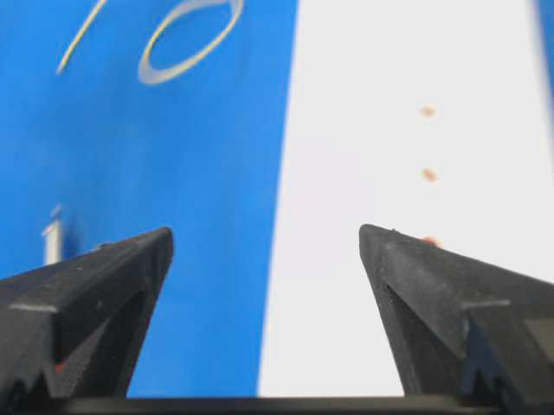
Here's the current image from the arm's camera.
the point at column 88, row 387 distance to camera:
114 mm
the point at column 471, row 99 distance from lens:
469 mm
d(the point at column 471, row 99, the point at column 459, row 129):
32 mm
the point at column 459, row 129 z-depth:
458 mm
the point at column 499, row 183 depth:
438 mm
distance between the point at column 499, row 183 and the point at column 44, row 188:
347 mm
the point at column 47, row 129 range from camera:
446 mm
